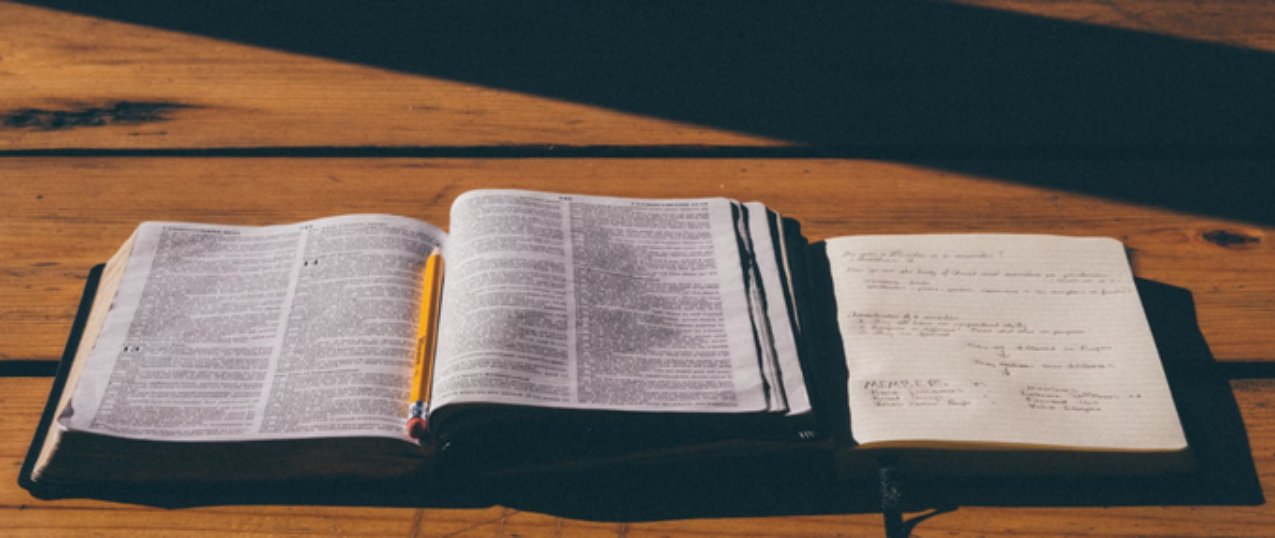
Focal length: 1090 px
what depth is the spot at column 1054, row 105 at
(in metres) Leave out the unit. 0.633
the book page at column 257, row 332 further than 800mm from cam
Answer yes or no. no
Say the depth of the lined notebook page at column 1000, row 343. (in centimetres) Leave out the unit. 47.8
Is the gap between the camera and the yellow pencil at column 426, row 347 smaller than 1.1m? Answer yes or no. yes
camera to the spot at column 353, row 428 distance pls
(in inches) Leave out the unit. 16.9
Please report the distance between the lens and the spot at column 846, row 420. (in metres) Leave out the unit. 0.446
